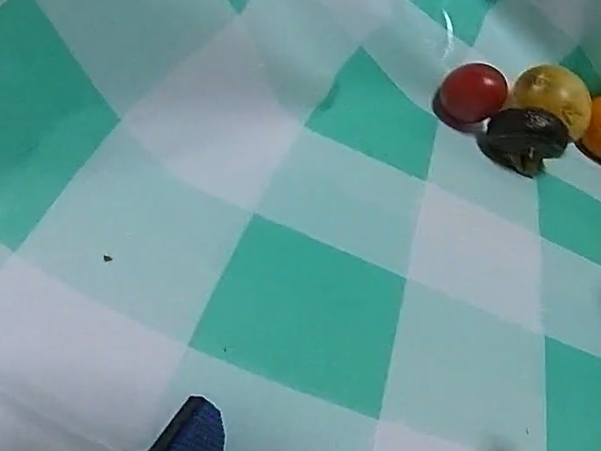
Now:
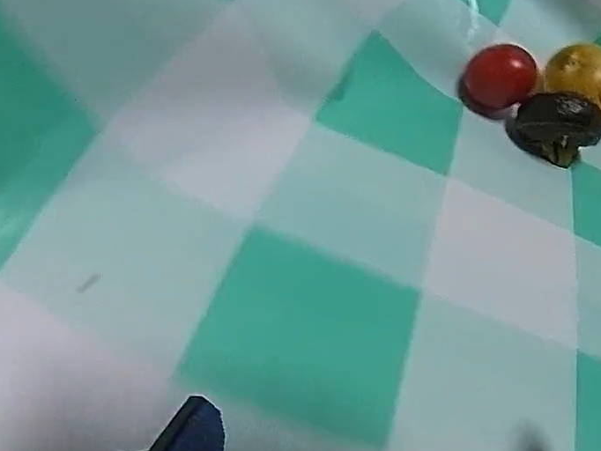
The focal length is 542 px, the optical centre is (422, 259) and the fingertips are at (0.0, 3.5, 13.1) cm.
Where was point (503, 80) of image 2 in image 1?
[476, 96]
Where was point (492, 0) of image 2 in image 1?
[466, 23]
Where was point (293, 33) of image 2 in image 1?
[288, 45]
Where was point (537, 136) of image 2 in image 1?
[506, 147]
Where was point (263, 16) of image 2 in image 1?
[262, 28]
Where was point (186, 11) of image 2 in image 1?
[197, 18]
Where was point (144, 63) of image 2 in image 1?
[159, 62]
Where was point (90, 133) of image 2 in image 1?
[108, 123]
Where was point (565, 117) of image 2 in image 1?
[532, 130]
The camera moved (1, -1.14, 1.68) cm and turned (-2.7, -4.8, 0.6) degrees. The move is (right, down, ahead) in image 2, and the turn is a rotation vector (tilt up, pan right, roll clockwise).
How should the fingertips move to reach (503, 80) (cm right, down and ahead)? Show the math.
In image 1: (476, 96)
Lens distortion: too large to triangulate
Depth: about 22.5 cm
Right of the camera: about 3.5 cm
Down from the camera: about -7.8 cm
From the fingertips = (right, down, depth) - fingertips = (3.5, -7.8, 22.5) - (0.0, 3.5, 13.1) = (3.5, -11.3, 9.4) cm
Would closing now pinch that exact spot? no
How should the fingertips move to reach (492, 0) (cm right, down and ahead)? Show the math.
In image 1: (466, 23)
Lens distortion: too large to triangulate
Depth: about 25.8 cm
Right of the camera: about 3.6 cm
Down from the camera: about -13.5 cm
From the fingertips = (right, down, depth) - fingertips = (3.6, -13.5, 25.8) - (0.0, 3.5, 13.1) = (3.6, -17.0, 12.7) cm
Would closing now pinch that exact spot? no
